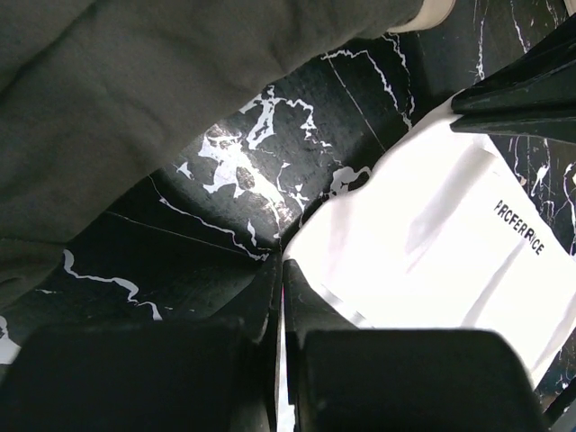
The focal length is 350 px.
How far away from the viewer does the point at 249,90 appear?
11.8cm

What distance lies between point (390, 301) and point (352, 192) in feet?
0.233

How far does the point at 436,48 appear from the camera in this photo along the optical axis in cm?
15.3

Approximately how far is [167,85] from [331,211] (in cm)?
8.3

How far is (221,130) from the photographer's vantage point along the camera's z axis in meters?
0.124

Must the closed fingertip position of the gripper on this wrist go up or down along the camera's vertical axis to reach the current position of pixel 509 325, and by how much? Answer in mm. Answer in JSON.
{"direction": "down", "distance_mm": 61}

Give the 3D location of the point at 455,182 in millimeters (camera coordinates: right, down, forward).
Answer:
(87, -19, 182)

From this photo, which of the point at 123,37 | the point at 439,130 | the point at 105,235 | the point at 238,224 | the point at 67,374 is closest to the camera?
the point at 67,374

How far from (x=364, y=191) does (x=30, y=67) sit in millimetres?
124

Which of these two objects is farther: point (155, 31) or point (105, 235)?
point (105, 235)

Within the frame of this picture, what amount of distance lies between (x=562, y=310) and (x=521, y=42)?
0.234 m

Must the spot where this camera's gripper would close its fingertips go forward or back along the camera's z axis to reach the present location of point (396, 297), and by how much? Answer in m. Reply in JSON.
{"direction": "forward", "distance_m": 0.043}

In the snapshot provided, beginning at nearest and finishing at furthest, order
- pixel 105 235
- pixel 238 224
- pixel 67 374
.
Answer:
pixel 67 374 < pixel 105 235 < pixel 238 224

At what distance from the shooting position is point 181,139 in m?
0.112

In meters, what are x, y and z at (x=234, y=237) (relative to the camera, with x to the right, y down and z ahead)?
(-0.022, 0.007, 0.140)

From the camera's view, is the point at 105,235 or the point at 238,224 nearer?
the point at 105,235

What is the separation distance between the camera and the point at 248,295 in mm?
99

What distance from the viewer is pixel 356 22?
99mm

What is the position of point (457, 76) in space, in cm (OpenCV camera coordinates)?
(7.9, -6.7, 16.4)

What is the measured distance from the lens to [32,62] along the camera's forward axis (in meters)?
0.088

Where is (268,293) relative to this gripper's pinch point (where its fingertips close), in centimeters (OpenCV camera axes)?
(-0.4, 0.2, -4.8)

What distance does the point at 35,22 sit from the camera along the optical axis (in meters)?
0.084

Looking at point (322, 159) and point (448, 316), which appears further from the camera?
point (448, 316)

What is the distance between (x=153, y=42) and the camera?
0.098 meters

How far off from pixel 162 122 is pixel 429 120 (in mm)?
114

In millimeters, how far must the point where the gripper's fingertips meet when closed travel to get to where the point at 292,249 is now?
7

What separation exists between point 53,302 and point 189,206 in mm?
56
